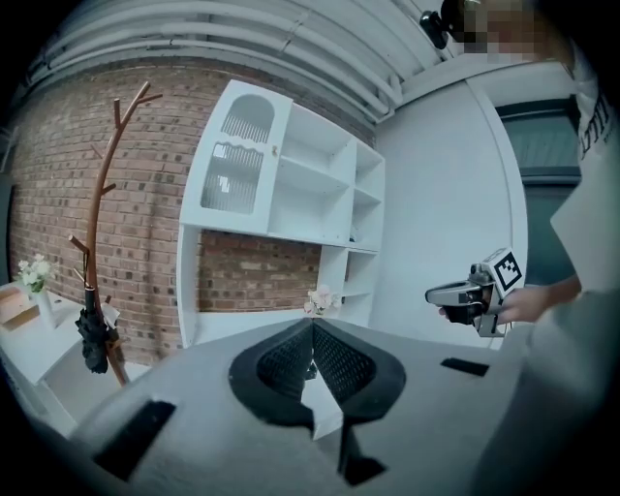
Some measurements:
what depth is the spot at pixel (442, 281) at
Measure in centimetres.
77.9 centimetres
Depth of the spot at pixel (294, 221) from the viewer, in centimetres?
82.8 centimetres
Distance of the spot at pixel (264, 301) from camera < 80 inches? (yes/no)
yes
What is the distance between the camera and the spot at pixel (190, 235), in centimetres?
47.1 centimetres
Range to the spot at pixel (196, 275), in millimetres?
654 millimetres
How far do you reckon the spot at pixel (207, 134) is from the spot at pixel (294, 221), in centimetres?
58.4 centimetres
